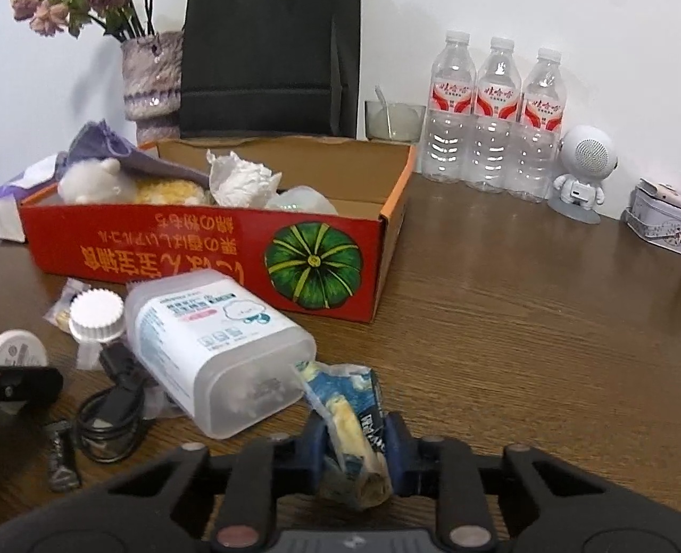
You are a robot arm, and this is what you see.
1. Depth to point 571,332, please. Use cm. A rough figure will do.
Its depth is about 24 cm.
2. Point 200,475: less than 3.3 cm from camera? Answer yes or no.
no
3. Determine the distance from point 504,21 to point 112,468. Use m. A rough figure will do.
0.64 m
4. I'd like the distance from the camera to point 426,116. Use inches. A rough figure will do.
I'd estimate 20 in.
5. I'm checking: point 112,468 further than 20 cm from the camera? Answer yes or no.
no
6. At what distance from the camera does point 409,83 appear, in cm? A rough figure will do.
Around 54 cm.
